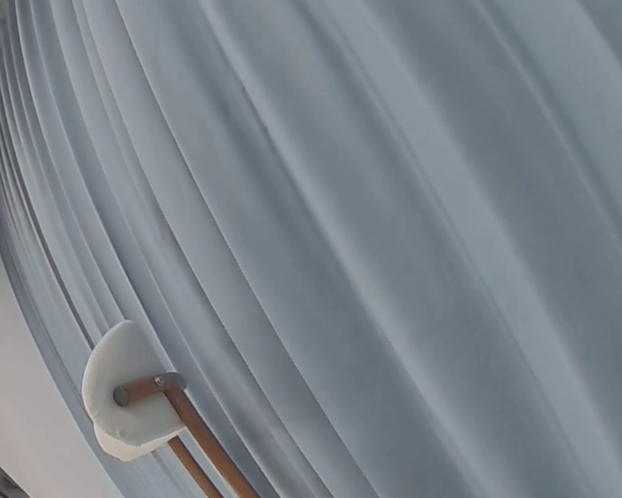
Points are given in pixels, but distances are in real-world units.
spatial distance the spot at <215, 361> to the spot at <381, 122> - 62 centimetres
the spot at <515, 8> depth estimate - 37 centimetres
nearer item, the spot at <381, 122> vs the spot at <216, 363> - the spot at <381, 122>
